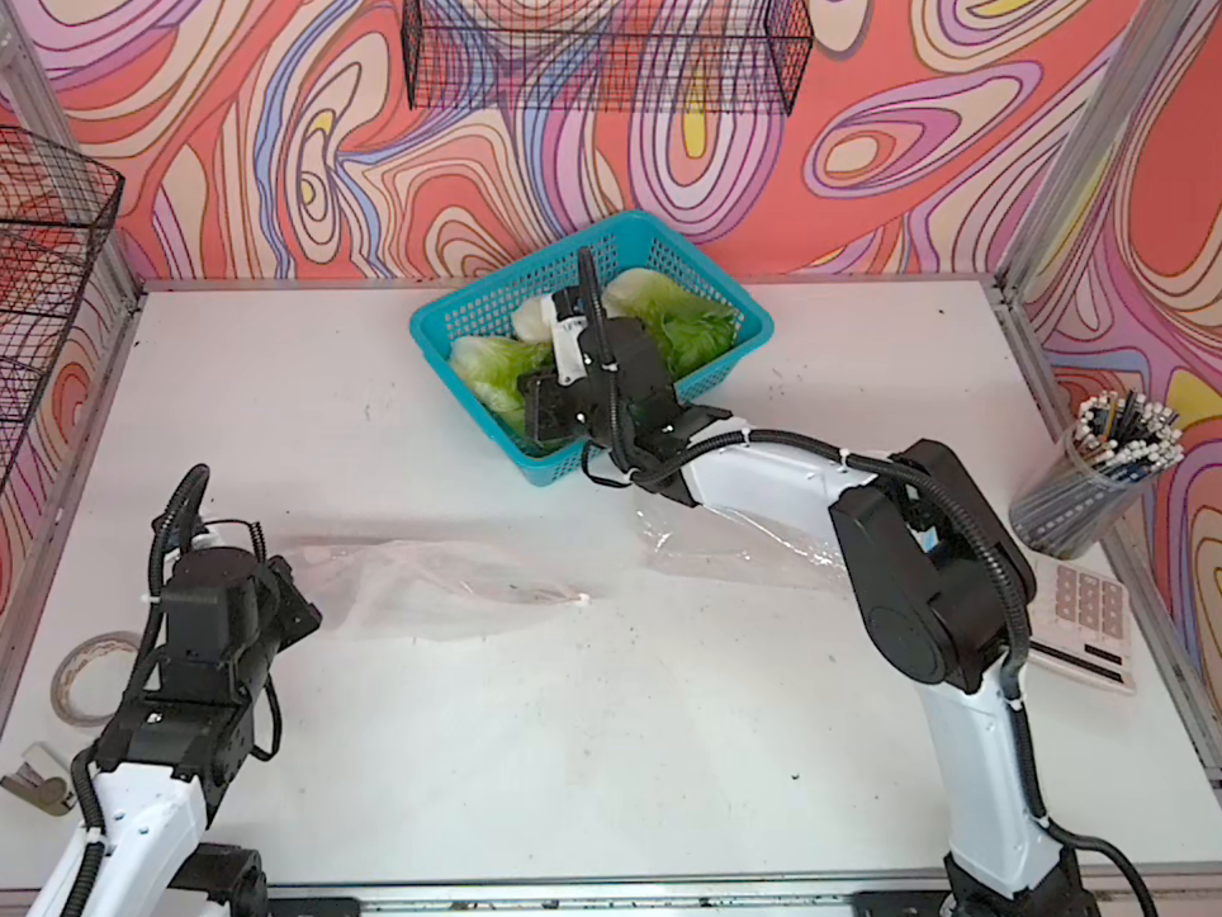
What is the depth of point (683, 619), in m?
0.93
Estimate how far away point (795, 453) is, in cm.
65.9
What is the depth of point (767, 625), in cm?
93.5
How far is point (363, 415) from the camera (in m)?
1.09
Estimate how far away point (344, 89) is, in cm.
105.1
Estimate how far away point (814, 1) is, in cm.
97.8
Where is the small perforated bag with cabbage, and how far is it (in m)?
(429, 587), 0.756 m
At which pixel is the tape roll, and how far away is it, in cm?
(84, 646), 88.7 cm
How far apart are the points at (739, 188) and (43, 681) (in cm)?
93.2
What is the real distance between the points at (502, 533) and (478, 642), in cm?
12.7
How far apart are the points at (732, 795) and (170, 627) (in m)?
0.51
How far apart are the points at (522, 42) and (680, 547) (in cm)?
56.9
